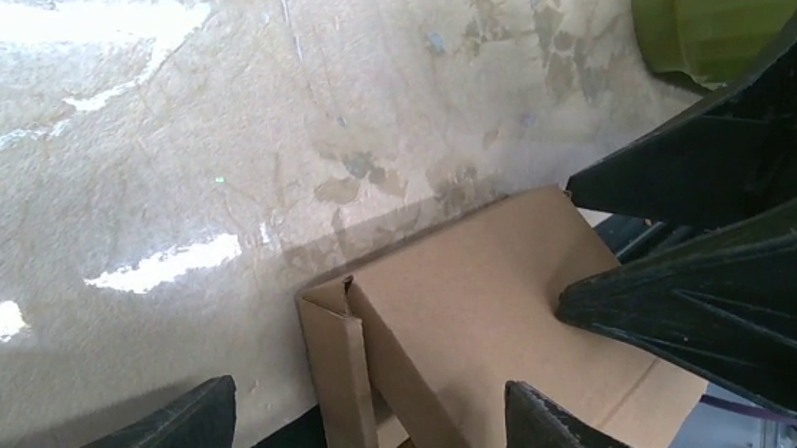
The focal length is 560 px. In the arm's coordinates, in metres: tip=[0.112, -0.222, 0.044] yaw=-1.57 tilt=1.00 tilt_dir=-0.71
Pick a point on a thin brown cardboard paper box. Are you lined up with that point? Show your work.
Thin brown cardboard paper box: pixel (425, 329)
Where the gripper would land if it went straight down: (281, 361)
Gap right in the image: about 0.023 m
Gap up in the image: about 0.013 m
Image right, in the arm's axes = (cos(yaw), sin(yaw)) = (cos(-1.57), sin(-1.57)) = (0.001, -1.000)
Image up, in the arm's axes = (-sin(yaw), cos(yaw)) = (1.000, 0.001)
Move = gap right * image right + gap up * image up = 0.023 * (0.001, -1.000) + 0.013 * (1.000, 0.001) = (0.013, -0.023) m
Goal = tip + move = (0.112, -0.222) + (0.013, -0.023) = (0.125, -0.245) m
Length of the move = sqrt(0.013^2 + (-0.023)^2) = 0.026 m
Lined up (within 0.02 m)? 0.026 >= 0.02, so no
